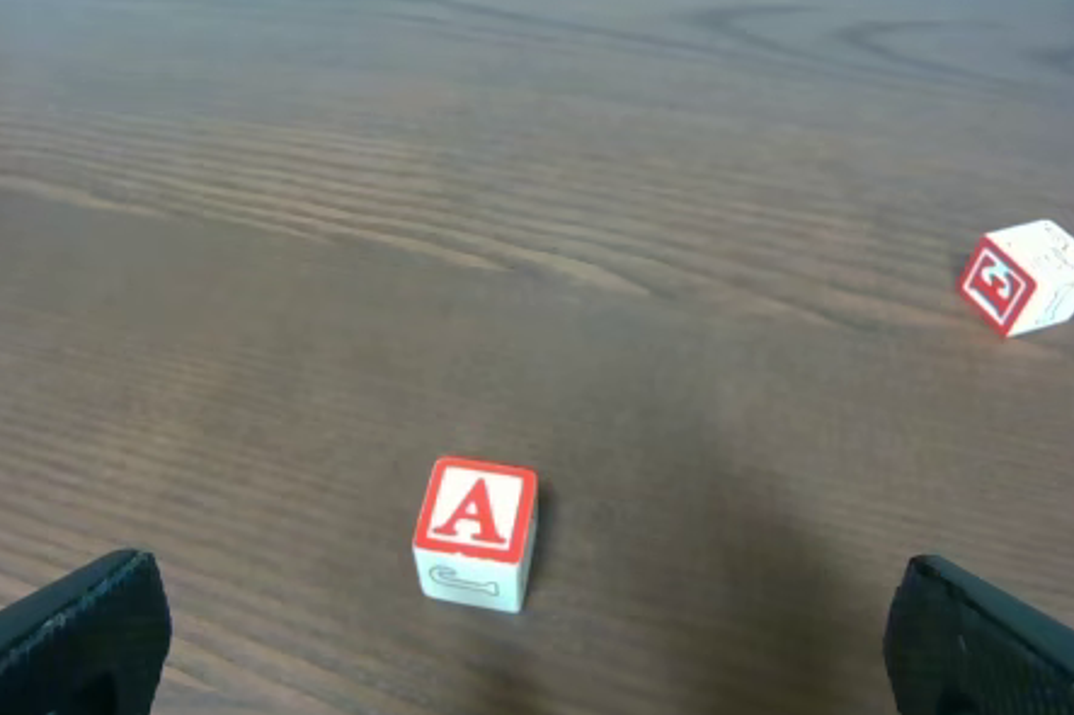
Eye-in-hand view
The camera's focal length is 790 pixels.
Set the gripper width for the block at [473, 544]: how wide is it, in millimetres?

I'd say 32 millimetres.

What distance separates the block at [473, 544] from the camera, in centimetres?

The block at [473, 544] sits about 21.2 centimetres away.

